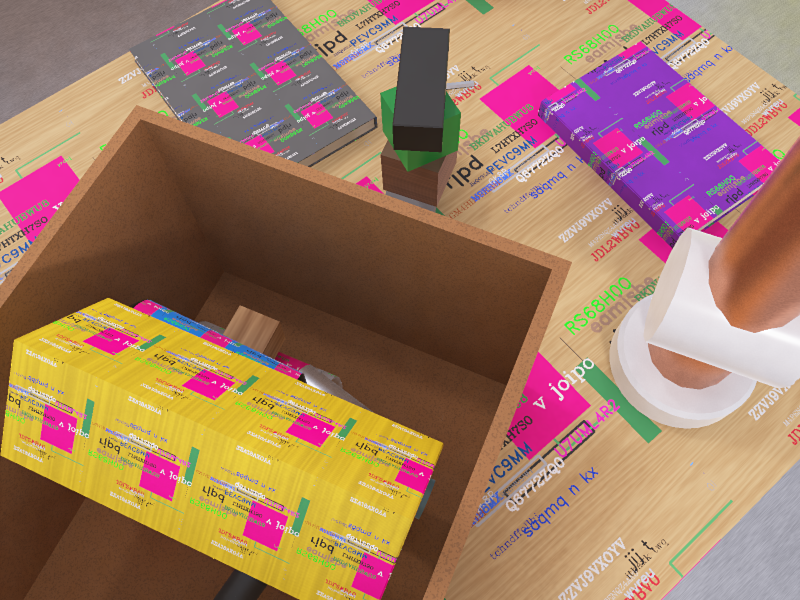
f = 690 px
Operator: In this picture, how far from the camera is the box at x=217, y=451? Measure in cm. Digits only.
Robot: 32.9
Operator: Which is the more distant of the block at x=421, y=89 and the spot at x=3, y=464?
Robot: block at x=421, y=89
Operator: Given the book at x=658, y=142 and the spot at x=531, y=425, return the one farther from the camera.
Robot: book at x=658, y=142
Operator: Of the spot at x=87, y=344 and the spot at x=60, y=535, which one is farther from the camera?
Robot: spot at x=60, y=535
